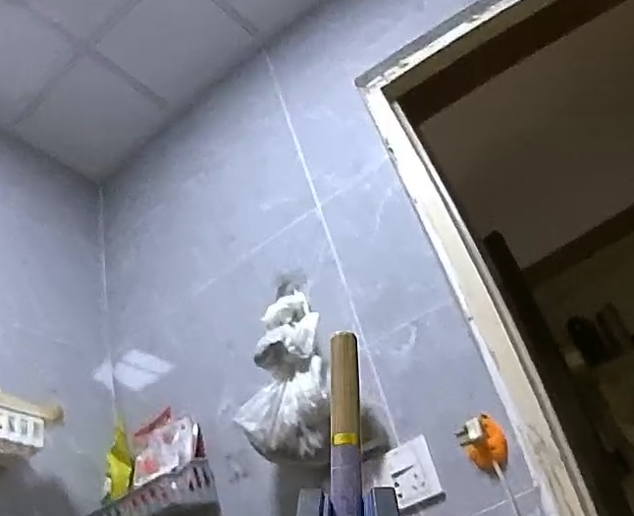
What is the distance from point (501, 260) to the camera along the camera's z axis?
1.714 metres

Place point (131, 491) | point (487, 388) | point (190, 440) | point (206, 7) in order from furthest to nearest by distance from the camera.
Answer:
point (206, 7) → point (190, 440) → point (131, 491) → point (487, 388)

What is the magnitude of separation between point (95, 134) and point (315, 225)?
0.762 m

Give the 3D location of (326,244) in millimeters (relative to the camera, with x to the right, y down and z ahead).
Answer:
(16, -24, 1033)

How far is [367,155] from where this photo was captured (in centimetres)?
106.5

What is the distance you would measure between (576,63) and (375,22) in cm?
70.5

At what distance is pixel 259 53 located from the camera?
4.621 feet

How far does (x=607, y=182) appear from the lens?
197.8 centimetres

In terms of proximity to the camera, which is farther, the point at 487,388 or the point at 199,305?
the point at 199,305

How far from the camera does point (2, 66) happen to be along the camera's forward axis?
1249 millimetres

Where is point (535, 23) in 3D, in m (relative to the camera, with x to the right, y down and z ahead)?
(0.419, -0.475, 1.076)

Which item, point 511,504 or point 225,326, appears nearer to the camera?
point 511,504

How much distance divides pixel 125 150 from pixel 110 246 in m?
0.279

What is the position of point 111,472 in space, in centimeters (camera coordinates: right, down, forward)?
(-36.1, 36.0, 95.6)

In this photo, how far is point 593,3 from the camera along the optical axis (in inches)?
41.45

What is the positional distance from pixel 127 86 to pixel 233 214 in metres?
0.498

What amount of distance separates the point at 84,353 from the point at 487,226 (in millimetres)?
1445

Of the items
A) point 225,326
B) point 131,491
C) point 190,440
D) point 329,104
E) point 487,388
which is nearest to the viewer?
point 487,388

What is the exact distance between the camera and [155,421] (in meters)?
1.080

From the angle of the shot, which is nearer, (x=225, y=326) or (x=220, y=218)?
(x=225, y=326)

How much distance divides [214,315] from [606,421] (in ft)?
4.548

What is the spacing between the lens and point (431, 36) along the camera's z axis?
111.9cm

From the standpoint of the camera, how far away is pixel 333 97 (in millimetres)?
1185
